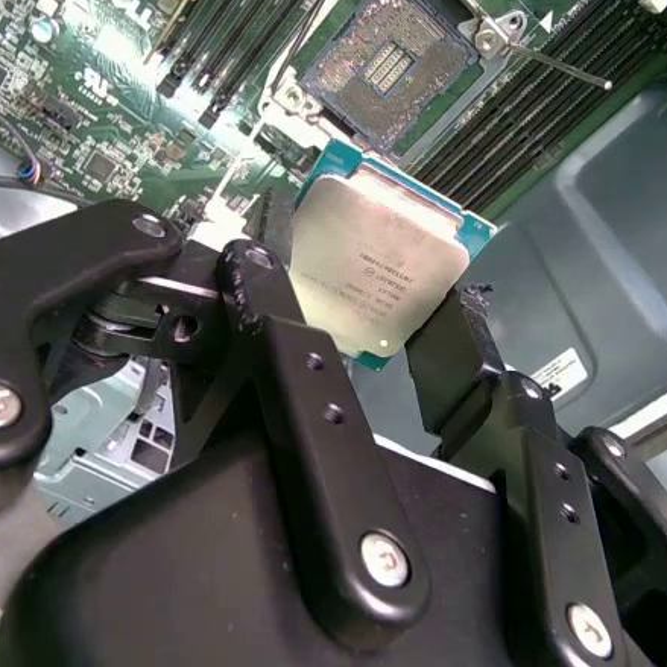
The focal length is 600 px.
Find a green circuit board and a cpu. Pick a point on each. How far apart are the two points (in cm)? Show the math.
Green circuit board: at (69, 76), depth ~ 26.1 cm
Cpu: at (379, 266), depth ~ 14.8 cm
Gap across the image ~ 15.3 cm
Depth gap = 26.1 - 14.8 = 11.3 cm
Total distance = sqrt(gap across the image**2 + depth gap**2) = sqrt(15.3**2 + 11.3**2) = 19.0 cm
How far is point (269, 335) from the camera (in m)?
0.09
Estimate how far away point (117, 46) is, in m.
0.25
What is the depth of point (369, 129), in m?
0.27
